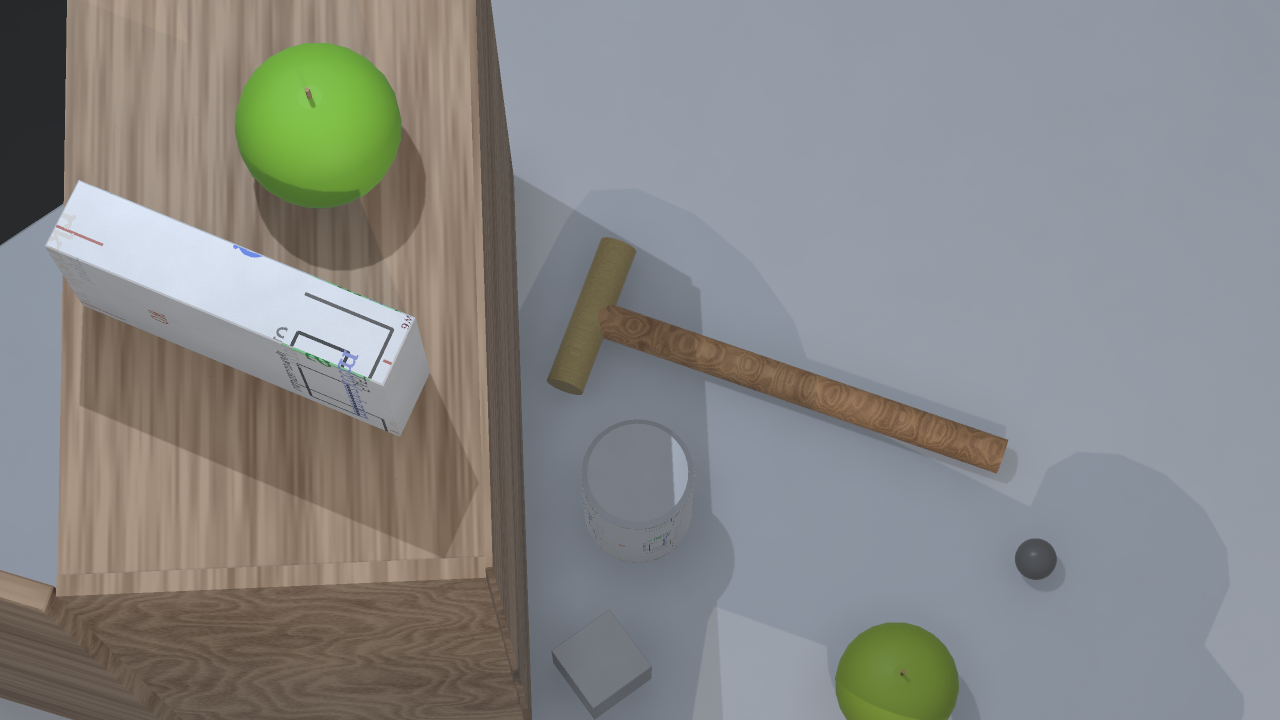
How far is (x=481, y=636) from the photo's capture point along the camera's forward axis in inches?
59.07

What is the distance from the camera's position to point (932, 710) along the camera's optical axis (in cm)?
178.1

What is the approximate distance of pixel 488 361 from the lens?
1.408 meters

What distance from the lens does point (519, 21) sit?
1.989 meters

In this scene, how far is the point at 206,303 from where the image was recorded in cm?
129.5

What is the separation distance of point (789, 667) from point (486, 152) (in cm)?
51.7

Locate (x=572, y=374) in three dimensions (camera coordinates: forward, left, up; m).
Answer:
(1.886, 0.047, -0.010)

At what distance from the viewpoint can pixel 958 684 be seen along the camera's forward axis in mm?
1806

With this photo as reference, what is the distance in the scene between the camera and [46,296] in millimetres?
1930

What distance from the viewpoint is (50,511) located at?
1.885 meters

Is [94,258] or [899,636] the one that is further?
[899,636]

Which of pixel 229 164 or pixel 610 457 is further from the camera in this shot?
pixel 610 457

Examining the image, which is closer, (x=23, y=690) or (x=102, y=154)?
(x=102, y=154)

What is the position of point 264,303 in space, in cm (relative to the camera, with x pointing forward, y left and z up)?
(129.5, 17.8, 2.7)

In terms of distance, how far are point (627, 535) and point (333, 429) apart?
0.450 meters

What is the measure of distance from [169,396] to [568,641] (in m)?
0.500

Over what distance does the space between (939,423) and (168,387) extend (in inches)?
26.24
